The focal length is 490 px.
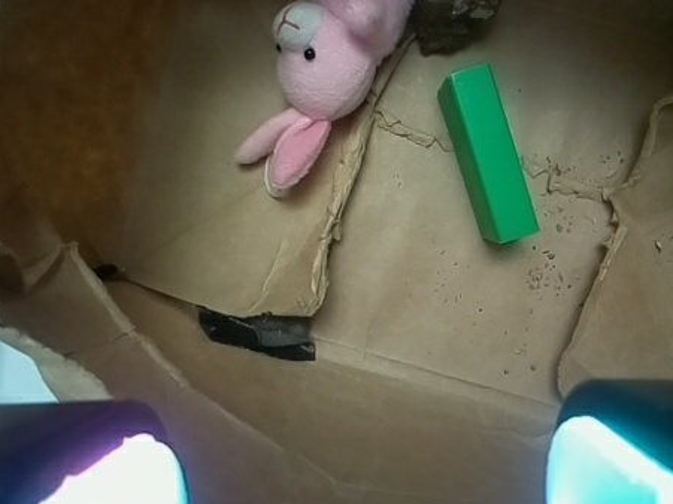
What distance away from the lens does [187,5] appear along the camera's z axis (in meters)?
0.194

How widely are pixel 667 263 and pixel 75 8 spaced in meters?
0.228

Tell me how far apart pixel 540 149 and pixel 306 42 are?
0.094 meters

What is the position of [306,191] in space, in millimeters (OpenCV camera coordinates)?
(-11, -23, 189)

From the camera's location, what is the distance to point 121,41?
18.3cm

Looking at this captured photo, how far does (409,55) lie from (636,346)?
13.8cm

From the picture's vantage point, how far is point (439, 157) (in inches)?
7.40

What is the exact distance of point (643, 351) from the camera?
177 mm

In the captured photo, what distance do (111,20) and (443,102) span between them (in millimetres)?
124

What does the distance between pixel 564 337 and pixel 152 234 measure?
0.166m

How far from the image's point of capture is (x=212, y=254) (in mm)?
196

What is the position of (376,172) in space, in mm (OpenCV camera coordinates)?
(15, -31, 189)

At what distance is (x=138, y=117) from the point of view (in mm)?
196

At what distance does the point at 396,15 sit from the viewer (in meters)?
0.159

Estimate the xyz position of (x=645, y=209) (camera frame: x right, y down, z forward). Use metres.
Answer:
(0.115, -0.016, 0.178)

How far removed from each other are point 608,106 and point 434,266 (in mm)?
88

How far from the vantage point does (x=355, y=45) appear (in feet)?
0.516

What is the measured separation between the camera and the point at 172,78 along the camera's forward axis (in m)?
0.196
